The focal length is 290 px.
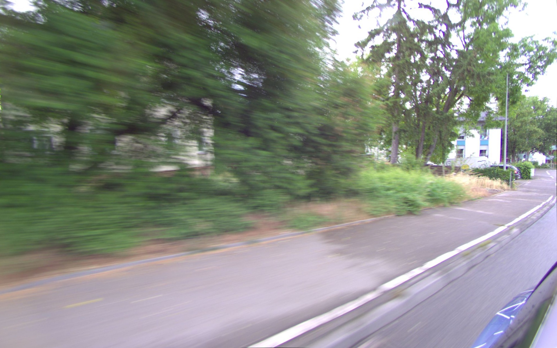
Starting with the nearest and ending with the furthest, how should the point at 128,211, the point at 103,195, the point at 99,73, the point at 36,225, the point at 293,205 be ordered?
the point at 99,73
the point at 36,225
the point at 103,195
the point at 128,211
the point at 293,205

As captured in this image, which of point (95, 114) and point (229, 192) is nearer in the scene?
point (95, 114)

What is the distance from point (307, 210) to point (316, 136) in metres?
1.81

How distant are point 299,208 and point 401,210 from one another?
3.41 m

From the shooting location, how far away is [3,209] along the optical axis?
3460 millimetres

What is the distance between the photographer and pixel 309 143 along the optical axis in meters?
7.21

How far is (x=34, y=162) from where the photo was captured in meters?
3.74

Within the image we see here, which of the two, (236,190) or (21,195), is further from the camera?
(236,190)

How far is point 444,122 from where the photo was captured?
20.2 meters

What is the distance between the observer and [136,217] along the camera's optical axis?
466 cm

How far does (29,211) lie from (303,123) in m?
4.87

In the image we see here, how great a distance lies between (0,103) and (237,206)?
3.78 m

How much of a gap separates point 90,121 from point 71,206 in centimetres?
146

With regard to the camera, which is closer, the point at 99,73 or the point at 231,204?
the point at 99,73

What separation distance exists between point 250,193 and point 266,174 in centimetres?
58

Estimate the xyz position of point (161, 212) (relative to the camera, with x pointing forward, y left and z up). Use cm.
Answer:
(466, 183, -65)

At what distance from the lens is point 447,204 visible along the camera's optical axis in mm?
10308

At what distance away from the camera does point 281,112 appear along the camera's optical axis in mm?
6276

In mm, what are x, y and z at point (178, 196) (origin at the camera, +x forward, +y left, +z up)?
(5174, 1731, -448)

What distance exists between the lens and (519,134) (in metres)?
42.5

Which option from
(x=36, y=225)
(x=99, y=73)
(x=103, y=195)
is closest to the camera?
(x=99, y=73)

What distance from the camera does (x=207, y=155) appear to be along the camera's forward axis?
17.7 feet

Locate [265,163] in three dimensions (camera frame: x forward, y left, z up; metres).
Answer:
(5.83, 0.18, 0.13)
